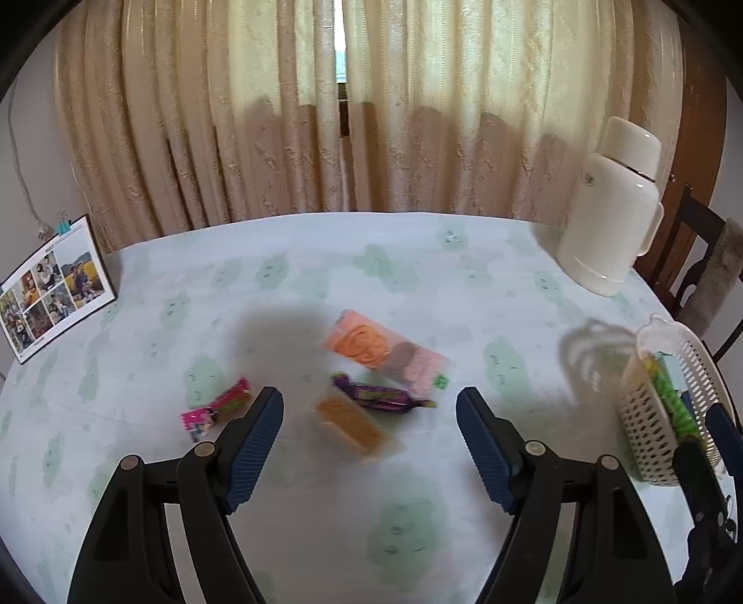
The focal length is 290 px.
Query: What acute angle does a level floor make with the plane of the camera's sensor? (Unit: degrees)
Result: 46
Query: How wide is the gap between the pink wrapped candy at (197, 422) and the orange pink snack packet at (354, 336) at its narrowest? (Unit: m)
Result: 0.075
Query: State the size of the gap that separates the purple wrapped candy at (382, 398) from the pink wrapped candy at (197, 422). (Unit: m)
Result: 0.069
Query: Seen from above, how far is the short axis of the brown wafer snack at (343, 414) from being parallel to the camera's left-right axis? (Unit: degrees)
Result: 50
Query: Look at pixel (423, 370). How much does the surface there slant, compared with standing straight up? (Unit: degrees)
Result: 80
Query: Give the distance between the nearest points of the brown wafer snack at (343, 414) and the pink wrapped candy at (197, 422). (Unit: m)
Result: 0.058
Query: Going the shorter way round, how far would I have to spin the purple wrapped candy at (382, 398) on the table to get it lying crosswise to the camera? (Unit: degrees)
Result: 21
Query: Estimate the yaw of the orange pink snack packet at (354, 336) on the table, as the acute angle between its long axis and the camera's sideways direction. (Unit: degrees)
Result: 34
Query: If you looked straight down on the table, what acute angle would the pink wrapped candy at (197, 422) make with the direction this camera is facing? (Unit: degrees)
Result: 48
